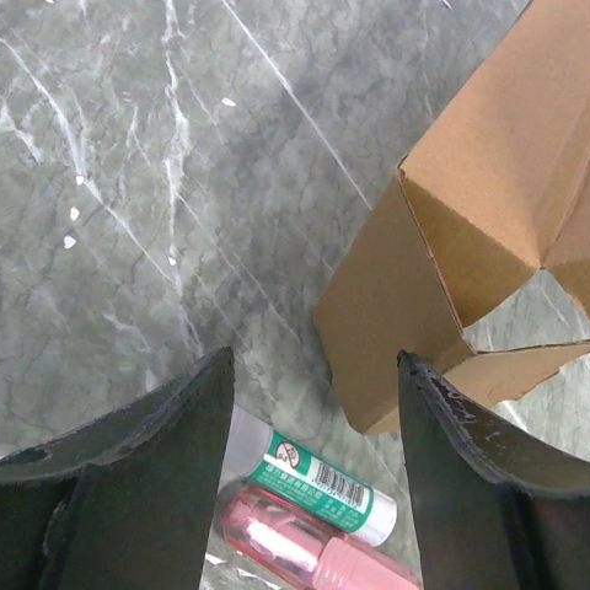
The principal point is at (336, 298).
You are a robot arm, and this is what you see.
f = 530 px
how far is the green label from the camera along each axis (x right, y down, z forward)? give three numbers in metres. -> (-0.015, 0.060, 0.182)
